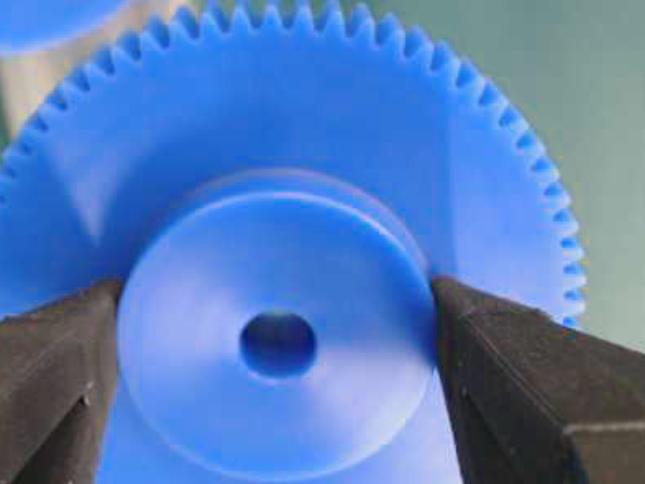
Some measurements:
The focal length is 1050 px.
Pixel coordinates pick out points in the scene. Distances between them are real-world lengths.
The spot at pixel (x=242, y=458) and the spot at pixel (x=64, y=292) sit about 4.2 centimetres from each other.
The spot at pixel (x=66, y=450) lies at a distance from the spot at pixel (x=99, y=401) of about 1.6 centimetres.
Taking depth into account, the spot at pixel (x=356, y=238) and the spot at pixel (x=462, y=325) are 2.4 centimetres apart.
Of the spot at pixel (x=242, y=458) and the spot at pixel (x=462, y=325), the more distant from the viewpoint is the spot at pixel (x=242, y=458).
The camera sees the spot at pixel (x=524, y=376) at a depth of 11.4 centimetres.
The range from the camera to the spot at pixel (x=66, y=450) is 14.2 centimetres.
